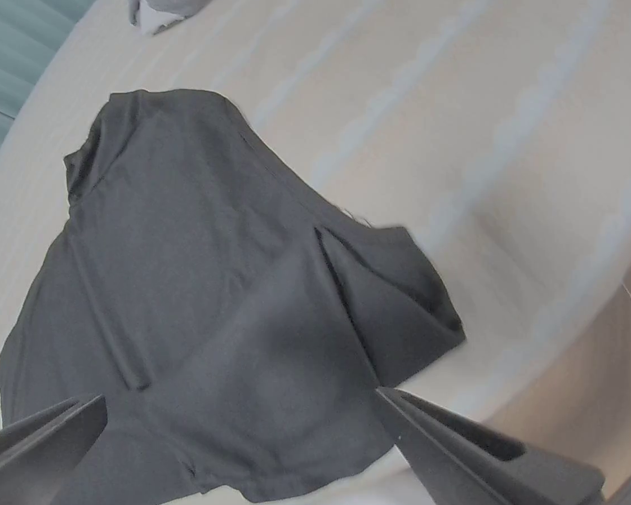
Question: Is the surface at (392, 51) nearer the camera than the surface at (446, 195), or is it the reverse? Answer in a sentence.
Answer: Checking the surface at (392, 51) against the surface at (446, 195), the one with less depth is the surface at (446, 195).

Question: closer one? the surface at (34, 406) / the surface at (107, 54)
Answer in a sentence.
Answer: Out of the surface at (34, 406) and the surface at (107, 54), closest to the camera is the surface at (34, 406).

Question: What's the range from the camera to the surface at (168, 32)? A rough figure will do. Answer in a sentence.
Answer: The z-distance from the camera to the surface at (168, 32) is 0.31 m.

